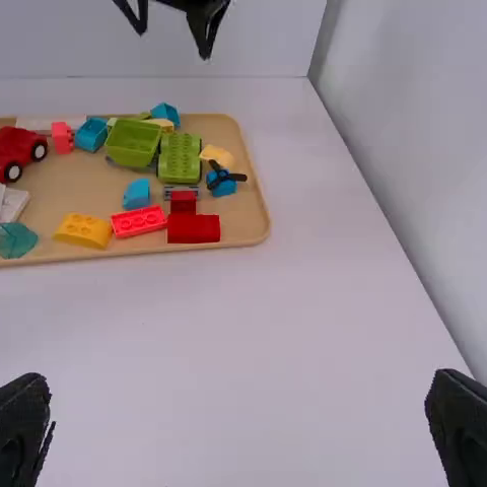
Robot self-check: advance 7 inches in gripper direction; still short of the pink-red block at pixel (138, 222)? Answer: Yes.
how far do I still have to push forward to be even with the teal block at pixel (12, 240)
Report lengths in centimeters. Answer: ~33.3 centimeters.
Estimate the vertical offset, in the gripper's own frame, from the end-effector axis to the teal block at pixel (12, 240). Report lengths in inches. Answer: 4.5 inches down.
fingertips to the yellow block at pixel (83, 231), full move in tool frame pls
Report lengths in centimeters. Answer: 18.2 centimeters left, 11.1 centimeters down and 35.0 centimeters forward.
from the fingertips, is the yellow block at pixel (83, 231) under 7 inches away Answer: No.
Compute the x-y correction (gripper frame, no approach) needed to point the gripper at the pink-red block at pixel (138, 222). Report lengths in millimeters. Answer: 126 millimeters left and 113 millimeters down.
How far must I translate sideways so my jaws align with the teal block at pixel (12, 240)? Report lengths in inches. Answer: 10.1 inches left.
